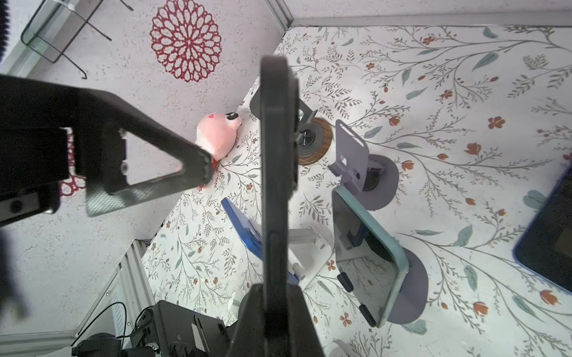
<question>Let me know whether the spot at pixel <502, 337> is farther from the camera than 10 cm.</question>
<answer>yes</answer>
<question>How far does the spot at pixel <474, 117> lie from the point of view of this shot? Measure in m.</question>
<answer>around 0.313 m</answer>
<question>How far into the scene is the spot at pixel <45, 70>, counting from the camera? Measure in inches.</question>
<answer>around 15.7 in</answer>
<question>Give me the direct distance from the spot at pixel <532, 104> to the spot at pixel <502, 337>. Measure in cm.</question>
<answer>around 24.5 cm</answer>
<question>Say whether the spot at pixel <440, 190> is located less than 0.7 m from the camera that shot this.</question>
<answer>yes</answer>
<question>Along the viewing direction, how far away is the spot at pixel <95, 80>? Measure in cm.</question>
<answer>around 45.6 cm</answer>
